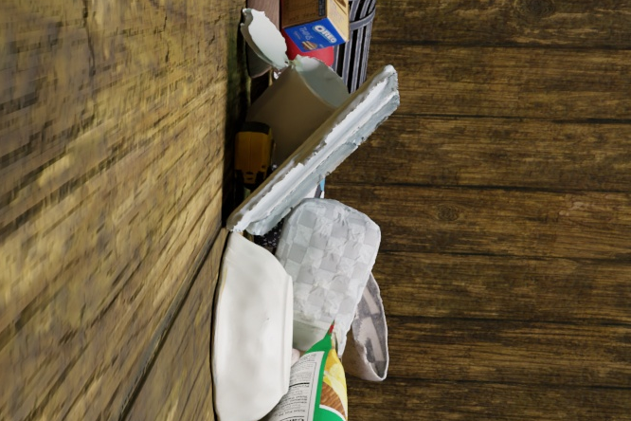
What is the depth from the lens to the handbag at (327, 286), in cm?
97.1
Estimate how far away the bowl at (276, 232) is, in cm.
103.7
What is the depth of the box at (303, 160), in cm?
83.5
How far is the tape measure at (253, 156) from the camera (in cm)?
83.8
